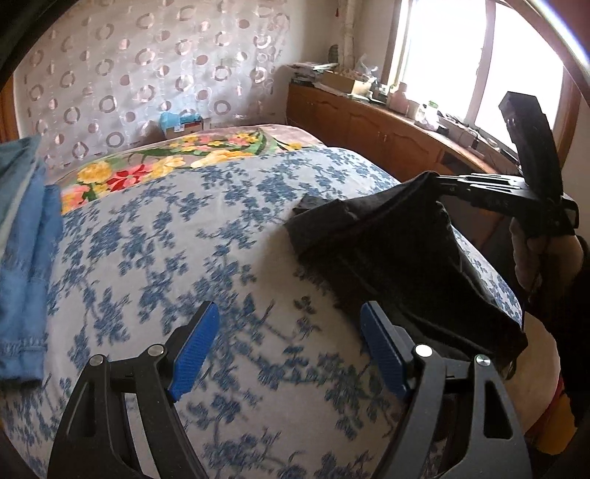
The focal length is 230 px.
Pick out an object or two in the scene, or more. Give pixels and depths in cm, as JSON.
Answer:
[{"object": "floral blanket", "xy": [166, 166], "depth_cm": 79.1}, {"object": "wooden cabinet", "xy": [369, 125], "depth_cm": 128.7}, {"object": "blue-flowered bedspread", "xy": [177, 236], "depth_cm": 21.6}, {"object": "black pants", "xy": [391, 258], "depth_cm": 20.7}]

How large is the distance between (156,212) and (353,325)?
0.245 m

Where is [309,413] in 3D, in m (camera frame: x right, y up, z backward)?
(0.013, -0.110, -0.122)

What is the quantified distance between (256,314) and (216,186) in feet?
0.622

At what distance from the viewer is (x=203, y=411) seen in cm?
11.3

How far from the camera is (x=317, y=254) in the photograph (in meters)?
0.216

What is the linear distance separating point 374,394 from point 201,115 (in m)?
1.985

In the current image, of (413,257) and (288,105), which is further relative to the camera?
(288,105)

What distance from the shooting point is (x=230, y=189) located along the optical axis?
281mm

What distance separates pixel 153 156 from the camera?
84.8 cm

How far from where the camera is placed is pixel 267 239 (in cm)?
22.8

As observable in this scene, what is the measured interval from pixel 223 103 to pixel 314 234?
184.9 centimetres

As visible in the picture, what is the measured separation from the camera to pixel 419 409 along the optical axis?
0.140ft

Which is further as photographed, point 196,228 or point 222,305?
point 196,228

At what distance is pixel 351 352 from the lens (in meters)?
0.156

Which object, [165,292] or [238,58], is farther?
[238,58]

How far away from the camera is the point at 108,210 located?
231 mm

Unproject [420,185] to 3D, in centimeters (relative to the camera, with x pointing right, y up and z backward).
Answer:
(12.2, 5.9, -18.1)
